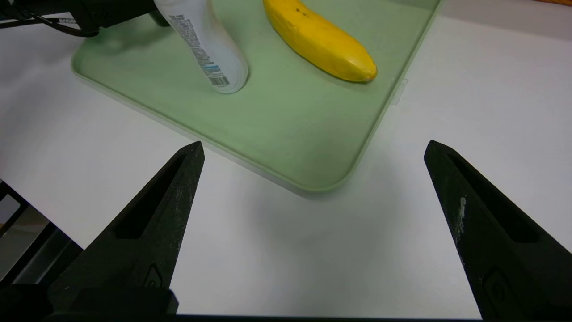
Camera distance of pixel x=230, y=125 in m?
0.285

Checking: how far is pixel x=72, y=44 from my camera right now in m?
0.391

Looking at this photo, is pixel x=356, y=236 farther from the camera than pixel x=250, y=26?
No.

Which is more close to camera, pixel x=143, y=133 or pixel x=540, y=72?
pixel x=540, y=72

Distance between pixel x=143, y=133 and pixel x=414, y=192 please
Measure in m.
0.271

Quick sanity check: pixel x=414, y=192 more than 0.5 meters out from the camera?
No.

